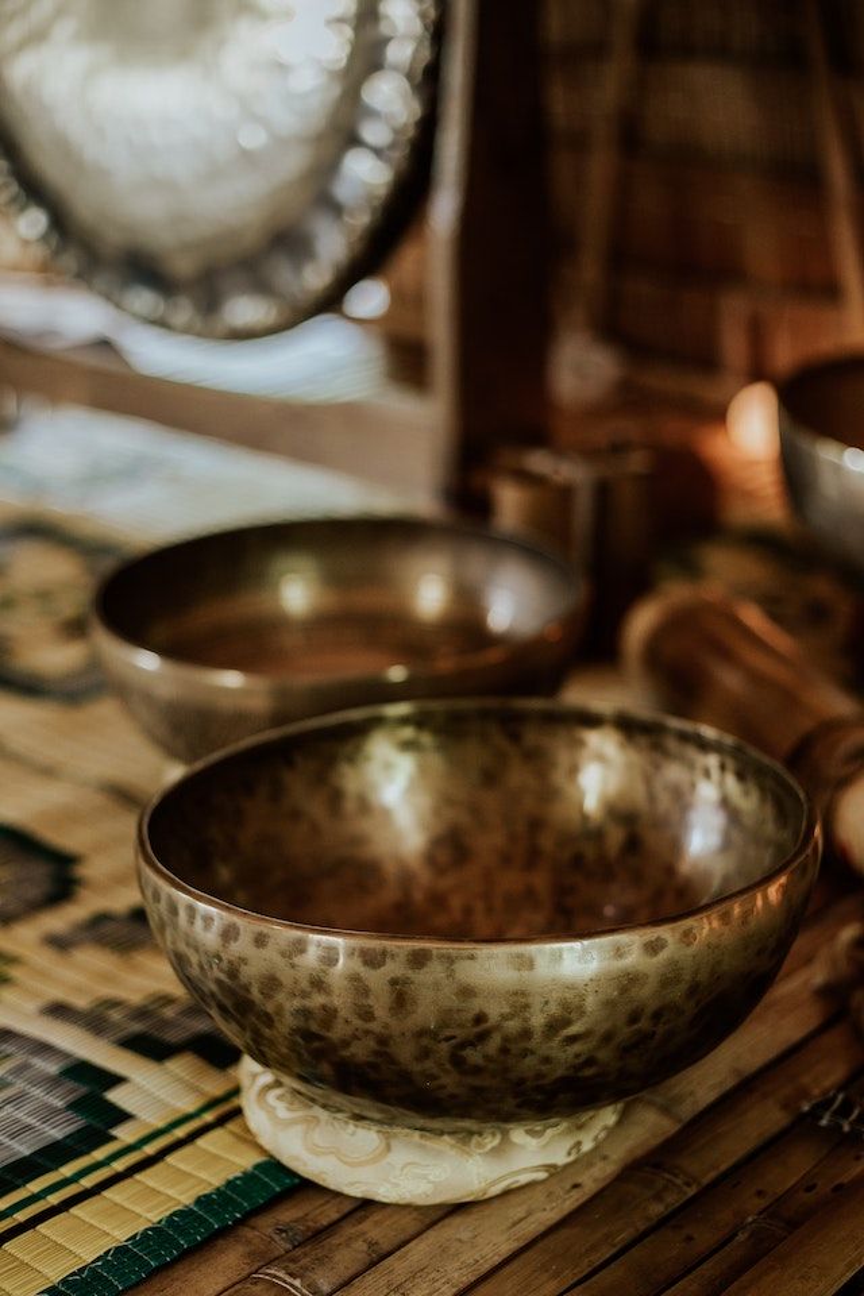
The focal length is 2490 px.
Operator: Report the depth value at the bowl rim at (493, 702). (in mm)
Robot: approx. 788 millimetres
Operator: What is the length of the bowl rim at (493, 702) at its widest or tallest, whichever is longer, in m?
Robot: approx. 0.202 metres
